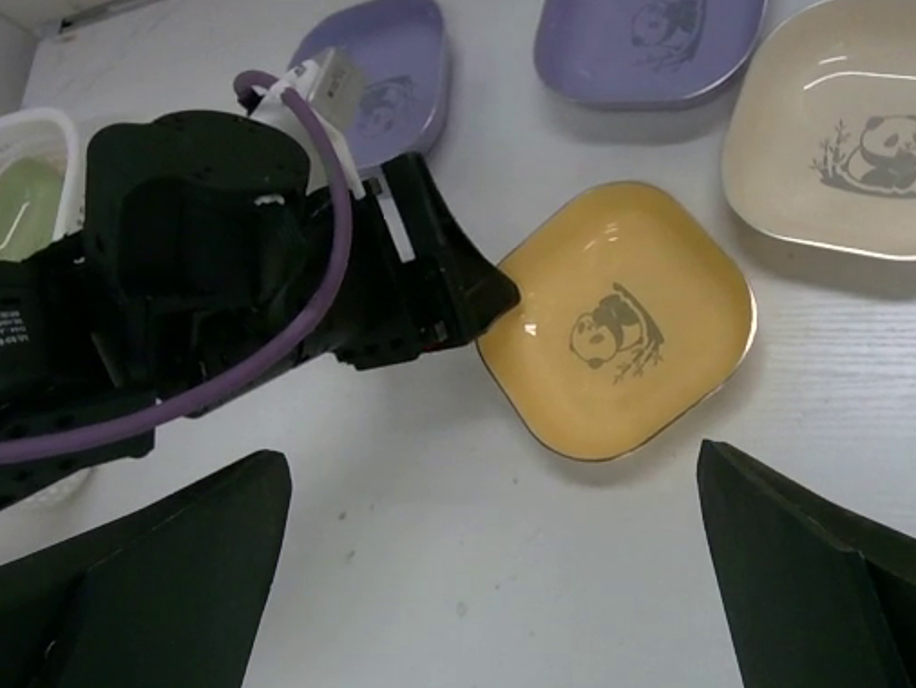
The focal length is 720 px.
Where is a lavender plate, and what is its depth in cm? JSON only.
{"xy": [652, 11], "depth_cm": 46.3}
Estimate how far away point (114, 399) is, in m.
0.25
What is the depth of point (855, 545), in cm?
8.8
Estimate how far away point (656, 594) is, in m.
0.38
